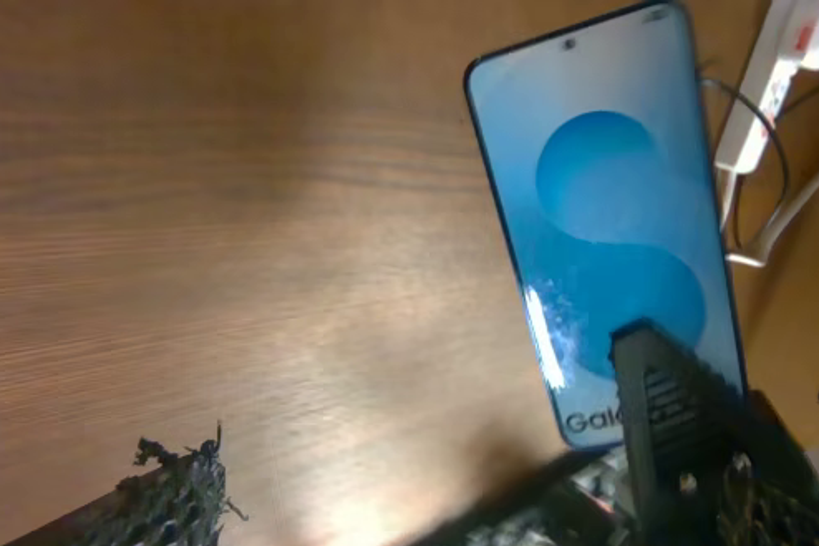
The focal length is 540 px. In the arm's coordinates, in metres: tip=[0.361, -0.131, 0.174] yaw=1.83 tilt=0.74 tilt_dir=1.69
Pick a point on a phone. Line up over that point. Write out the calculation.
Phone: pixel (584, 97)
Where the gripper would land: (165, 198)
Gap right in the image ~ 0.106 m
Gap up in the image ~ 0.043 m
Image right, in the arm's axes = (cos(yaw), sin(yaw)) = (cos(1.83), sin(1.83)) = (-0.256, 0.967)
Image up, in the arm's axes = (-sin(yaw), cos(yaw)) = (-0.967, -0.256)
Move = gap right * image right + gap up * image up = 0.106 * (-0.256, 0.967) + 0.043 * (-0.967, -0.256) = (-0.069, 0.091) m
New position = tip + move = (0.361, -0.131) + (-0.069, 0.091) = (0.292, -0.040) m
Distance to move = sqrt((-0.069)**2 + 0.091**2) = 0.114 m
Lined up before moving (within 0.02 m)? 0.114 >= 0.02, so no
